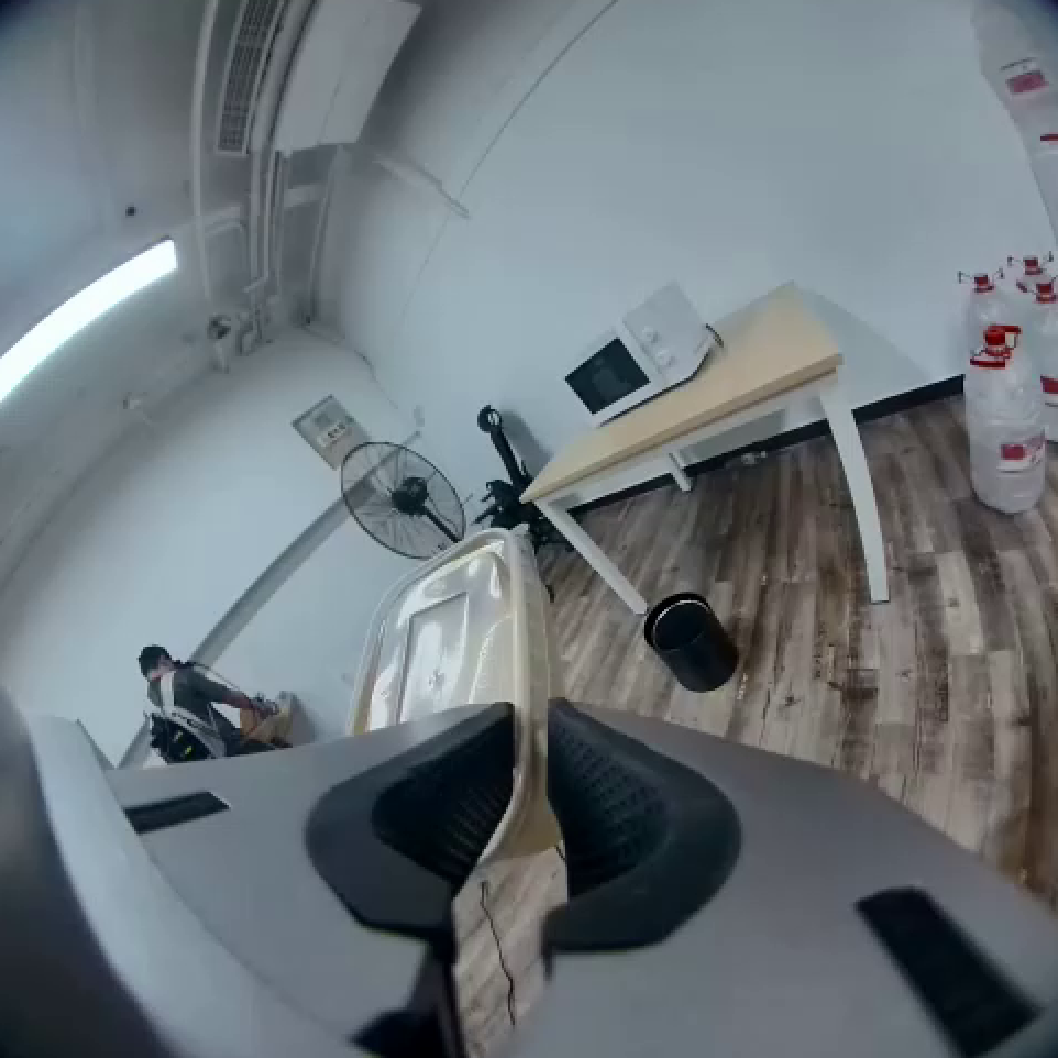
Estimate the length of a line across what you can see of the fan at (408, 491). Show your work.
Physical size ≈ 53.2 cm
Edge pixels: (367, 532), (433, 467)
Apparent size = √((433 - 367)² + (532 - 467)²) = 93 px
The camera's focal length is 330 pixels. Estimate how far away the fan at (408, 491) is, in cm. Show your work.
Distance from the camera = focal length × physical size / apparent size = 330 × 53.2 / 93 = 188.8 cm
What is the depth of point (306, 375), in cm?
258.1
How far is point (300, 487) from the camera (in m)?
2.457
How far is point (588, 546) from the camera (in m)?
1.326
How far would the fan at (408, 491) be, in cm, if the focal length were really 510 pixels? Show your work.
Distance from the camera = focal length × physical size / apparent size = 510 × 53.2 / 93 = 291.7 cm
